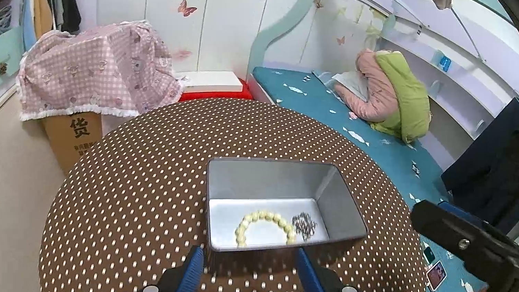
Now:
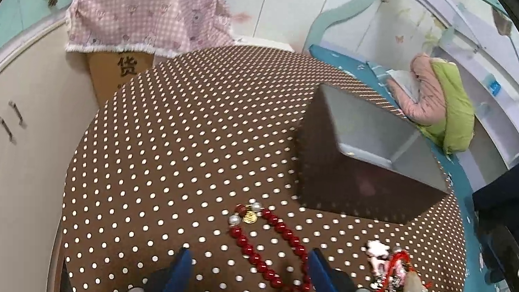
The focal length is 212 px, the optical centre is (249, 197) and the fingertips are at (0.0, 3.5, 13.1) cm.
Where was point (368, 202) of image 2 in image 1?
[283, 259]
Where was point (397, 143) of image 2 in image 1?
[316, 182]
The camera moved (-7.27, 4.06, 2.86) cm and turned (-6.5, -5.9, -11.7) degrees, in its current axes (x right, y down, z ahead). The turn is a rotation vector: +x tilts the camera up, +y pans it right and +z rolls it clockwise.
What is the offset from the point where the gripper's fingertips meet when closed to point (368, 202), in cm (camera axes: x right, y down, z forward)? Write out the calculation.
Same point in image 1: (283, 259)
Lens distortion: too large to triangulate
Depth ≈ 16.1 cm
Right of the camera ≈ 10.2 cm
Down from the camera ≈ 0.4 cm
Offset = (right, down, depth) - fingertips = (10.2, 0.4, 16.1) - (0.0, 3.5, 13.1) = (10.2, -3.1, 3.0) cm
Would the fingertips close on that exact spot? no
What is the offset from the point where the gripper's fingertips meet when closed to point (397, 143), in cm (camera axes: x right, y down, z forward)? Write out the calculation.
Same point in image 1: (316, 182)
Lens distortion: too large to triangulate
Depth ≈ 20.4 cm
Right of the camera ≈ 17.9 cm
Down from the camera ≈ -6.6 cm
Offset = (right, down, depth) - fingertips = (17.9, -6.6, 20.4) - (0.0, 3.5, 13.1) = (17.9, -10.1, 7.3) cm
Would the fingertips close on that exact spot? no
